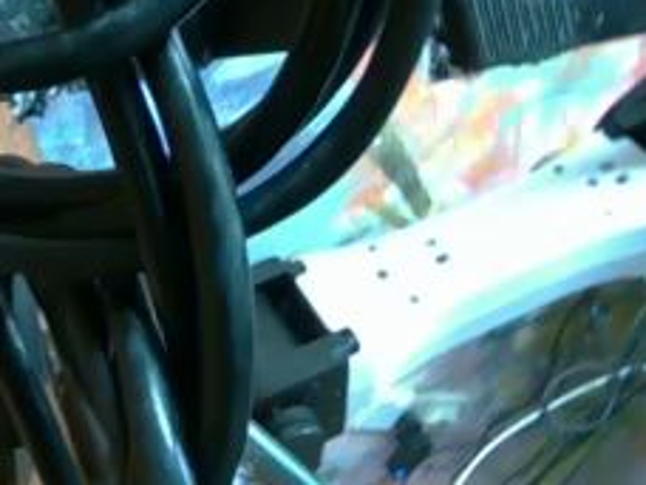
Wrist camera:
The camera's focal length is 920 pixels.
How far is it from the point at (633,114) over to the point at (551,123) in feet? Round it.
3
How far is it from the point at (582,412) over to the point at (426,86) in feet? Round it.
2
How far is it from the point at (638,60) over to the point at (355,129) in feet? Round it.
5
Out of the point at (633,114) and the point at (638,60), which one is the farther away?
point at (638,60)
Which of the point at (185,299) and the point at (426,86) is at the front, depth-wise?
point at (185,299)
